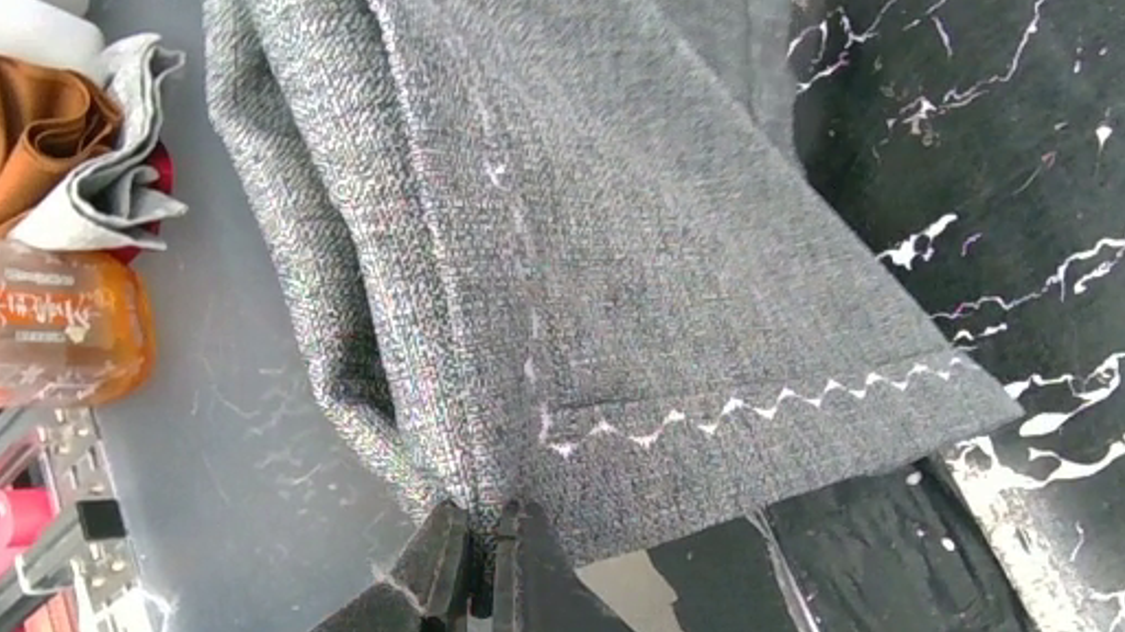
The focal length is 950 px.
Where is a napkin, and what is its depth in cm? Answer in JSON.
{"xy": [571, 202], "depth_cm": 17.0}
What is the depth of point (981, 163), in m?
0.340
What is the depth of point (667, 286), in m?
0.184
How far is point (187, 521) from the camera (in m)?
0.625
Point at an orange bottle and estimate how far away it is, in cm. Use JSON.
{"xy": [7, 323], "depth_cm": 56.4}
